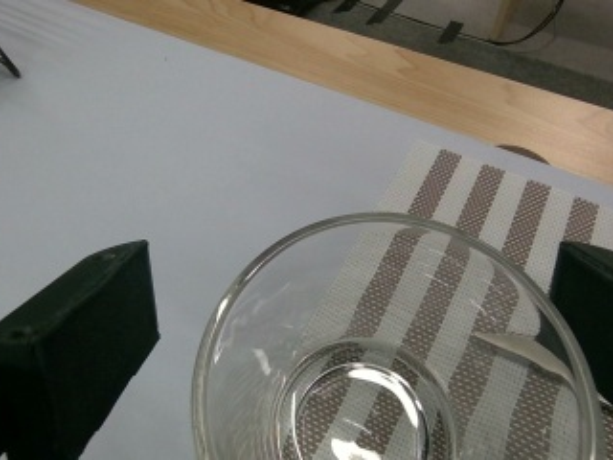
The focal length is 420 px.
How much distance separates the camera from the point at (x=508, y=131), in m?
0.251
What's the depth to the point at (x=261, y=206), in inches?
8.0
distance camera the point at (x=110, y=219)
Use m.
0.204
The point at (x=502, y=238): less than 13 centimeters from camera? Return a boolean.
False
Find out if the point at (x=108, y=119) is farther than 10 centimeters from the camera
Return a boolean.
True
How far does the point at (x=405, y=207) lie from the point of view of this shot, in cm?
19.8
